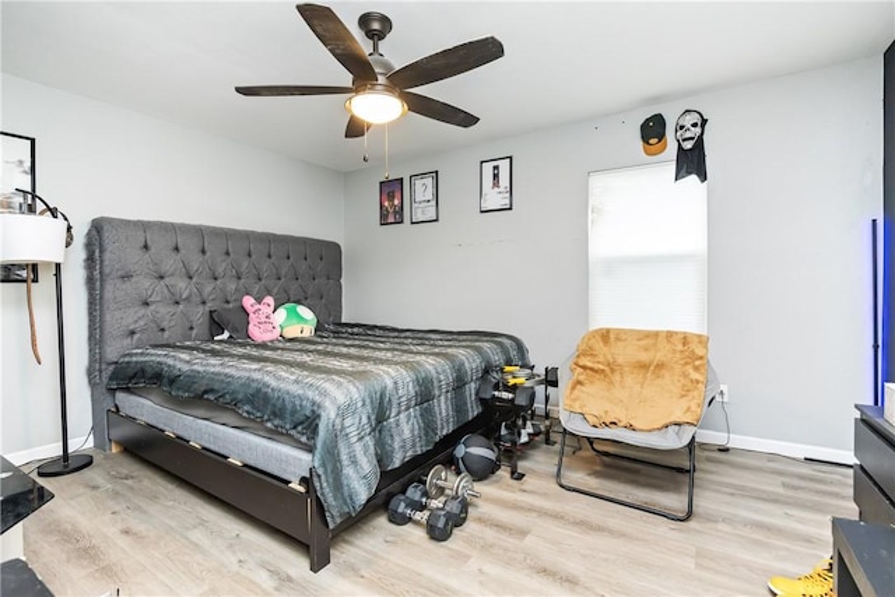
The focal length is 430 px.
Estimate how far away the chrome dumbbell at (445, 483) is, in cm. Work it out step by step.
Opposite edges: (425, 483), (473, 482)
Actual size: about 22.5 cm
Apparent size = sqrt((473 - 425)^2 + (483 - 482)^2) = 48 px
Distance = focal length * actual size / apparent size = 430 * 22.5 / 48 = 201.6 cm
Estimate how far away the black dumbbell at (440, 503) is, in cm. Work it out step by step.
Opposite edges: (407, 488), (468, 513)
Actual size: about 29.4 cm
Apparent size = sqrt((468 - 407)^2 + (513 - 488)^2) = 66 px
Distance = focal length * actual size / apparent size = 430 * 29.4 / 66 = 191.5 cm
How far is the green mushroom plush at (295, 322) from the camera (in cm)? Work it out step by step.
Opposite edges: (274, 319), (317, 319)
Actual size: about 34.6 cm
Apparent size = 317 - 274 = 43 px
Distance = focal length * actual size / apparent size = 430 * 34.6 / 43 = 346.0 cm
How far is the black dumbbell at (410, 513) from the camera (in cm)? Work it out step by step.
Opposite edges: (388, 504), (453, 530)
Actual size: about 29.8 cm
Apparent size = sqrt((453 - 388)^2 + (530 - 504)^2) = 70 px
Distance = focal length * actual size / apparent size = 430 * 29.8 / 70 = 183.1 cm
